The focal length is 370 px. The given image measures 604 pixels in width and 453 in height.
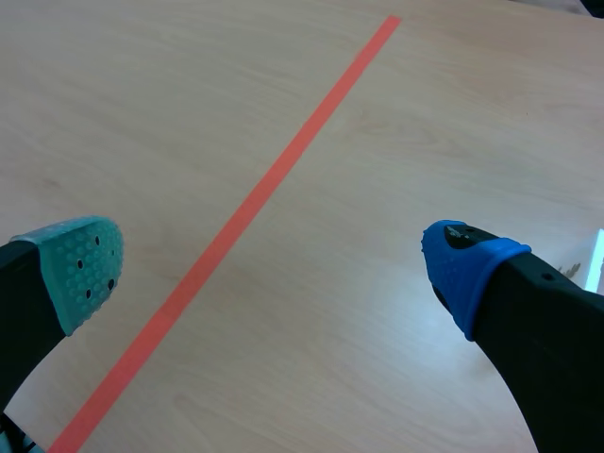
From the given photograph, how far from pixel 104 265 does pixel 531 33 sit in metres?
0.561

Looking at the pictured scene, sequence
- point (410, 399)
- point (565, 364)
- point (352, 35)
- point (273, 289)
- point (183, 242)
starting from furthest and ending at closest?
point (352, 35) > point (183, 242) > point (273, 289) > point (410, 399) > point (565, 364)

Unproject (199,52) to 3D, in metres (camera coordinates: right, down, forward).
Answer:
(-0.148, -0.236, 0.501)

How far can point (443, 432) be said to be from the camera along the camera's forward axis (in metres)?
0.263

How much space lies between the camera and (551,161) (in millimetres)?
368

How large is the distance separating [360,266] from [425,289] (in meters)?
0.058

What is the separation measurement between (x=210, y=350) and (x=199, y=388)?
30 millimetres

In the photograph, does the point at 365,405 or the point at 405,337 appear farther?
the point at 405,337

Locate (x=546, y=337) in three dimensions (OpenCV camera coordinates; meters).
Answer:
(0.046, 0.022, 0.070)

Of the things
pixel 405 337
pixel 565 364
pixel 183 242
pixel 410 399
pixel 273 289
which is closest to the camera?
pixel 565 364

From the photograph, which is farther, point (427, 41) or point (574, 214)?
point (427, 41)

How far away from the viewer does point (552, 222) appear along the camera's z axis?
33.6 centimetres

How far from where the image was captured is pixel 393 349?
0.294 metres

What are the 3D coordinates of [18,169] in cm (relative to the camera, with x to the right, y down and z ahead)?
(-33.7, -6.4, 42.4)

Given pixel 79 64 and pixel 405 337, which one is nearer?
pixel 405 337

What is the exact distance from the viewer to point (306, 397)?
0.281 m

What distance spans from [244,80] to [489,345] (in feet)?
1.468

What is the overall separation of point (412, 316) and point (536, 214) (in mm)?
157

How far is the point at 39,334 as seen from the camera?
0.083 meters

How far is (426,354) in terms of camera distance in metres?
0.290

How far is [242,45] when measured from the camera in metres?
0.500

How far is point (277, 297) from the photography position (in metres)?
0.322

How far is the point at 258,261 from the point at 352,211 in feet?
0.334
